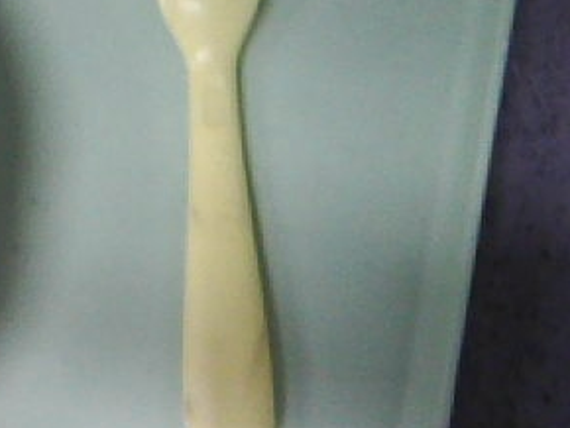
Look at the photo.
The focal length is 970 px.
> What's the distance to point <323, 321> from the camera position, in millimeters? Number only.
240
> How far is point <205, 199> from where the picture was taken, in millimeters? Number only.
238
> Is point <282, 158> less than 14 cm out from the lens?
nope
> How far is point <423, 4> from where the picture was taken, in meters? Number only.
0.251
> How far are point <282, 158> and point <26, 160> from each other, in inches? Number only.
2.5
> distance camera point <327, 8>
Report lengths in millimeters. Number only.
249
